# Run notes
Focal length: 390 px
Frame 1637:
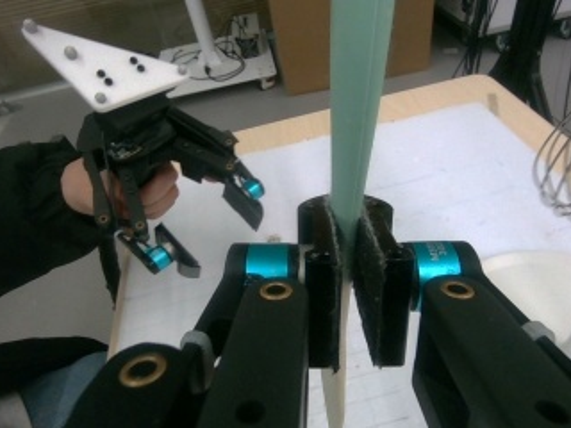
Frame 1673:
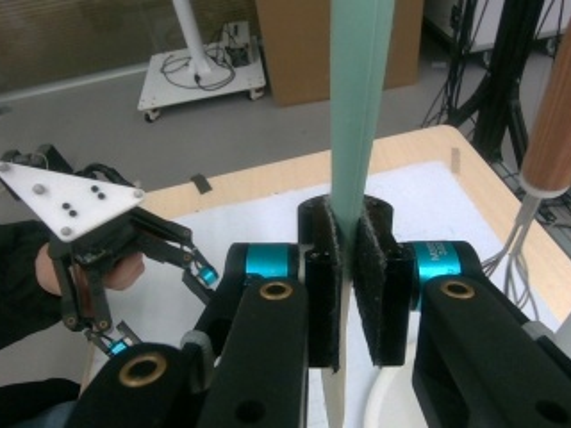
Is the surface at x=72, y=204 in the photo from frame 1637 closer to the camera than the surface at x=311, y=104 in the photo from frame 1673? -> Yes.
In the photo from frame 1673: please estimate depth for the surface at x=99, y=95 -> 234.4 centimetres.
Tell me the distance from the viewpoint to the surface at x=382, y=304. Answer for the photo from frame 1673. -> 8.2 centimetres.
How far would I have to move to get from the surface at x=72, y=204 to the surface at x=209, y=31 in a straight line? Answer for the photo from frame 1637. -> 196.2 centimetres.
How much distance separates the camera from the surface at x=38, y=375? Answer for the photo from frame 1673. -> 119.9 centimetres.
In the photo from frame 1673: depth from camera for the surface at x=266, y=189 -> 62.3 centimetres.
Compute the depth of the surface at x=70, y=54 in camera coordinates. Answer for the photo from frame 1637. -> 22.1 centimetres.
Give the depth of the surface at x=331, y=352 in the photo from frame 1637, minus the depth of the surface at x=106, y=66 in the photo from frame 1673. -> -236.1 centimetres.
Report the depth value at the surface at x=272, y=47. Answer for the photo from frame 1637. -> 217.4 centimetres.
